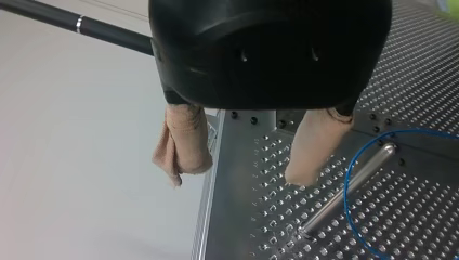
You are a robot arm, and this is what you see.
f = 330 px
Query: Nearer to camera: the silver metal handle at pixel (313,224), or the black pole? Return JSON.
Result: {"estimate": "silver metal handle"}
